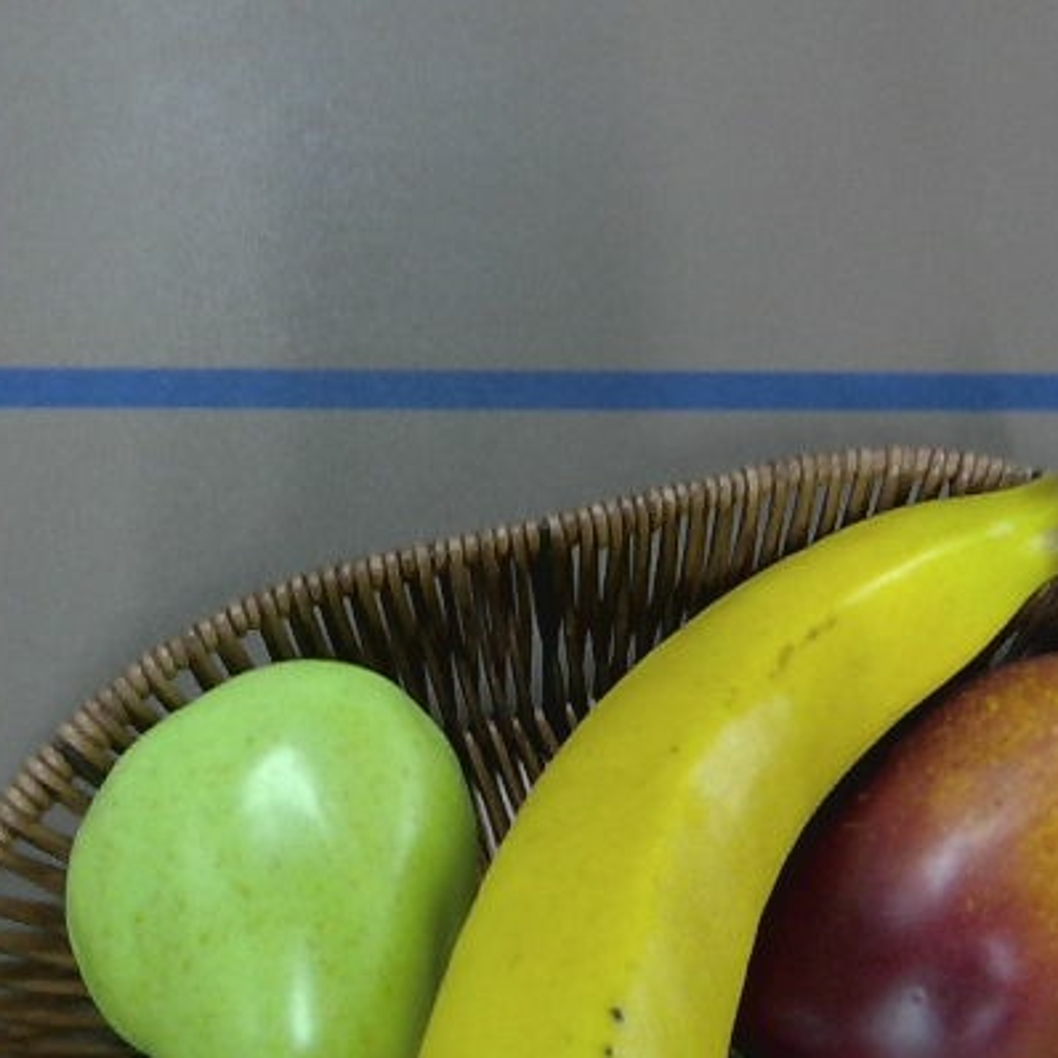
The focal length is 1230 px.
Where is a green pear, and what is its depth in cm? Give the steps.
Pixel: (275, 897)
Edges: (143, 1049), (447, 744)
Size in the image = √((447 - 143)² + (1049 - 744)²) = 431 px
Physical size ≈ 7.1 cm
Distance = focal length · physical size / size in the image = 1230 · 7.1 / 431 = 20.3 cm
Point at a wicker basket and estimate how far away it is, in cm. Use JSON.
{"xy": [463, 610], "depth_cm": 26.1}
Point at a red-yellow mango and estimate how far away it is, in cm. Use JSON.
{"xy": [1022, 881], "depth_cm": 20.3}
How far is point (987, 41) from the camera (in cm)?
33.2
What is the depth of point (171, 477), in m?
0.29
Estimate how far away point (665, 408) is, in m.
0.30
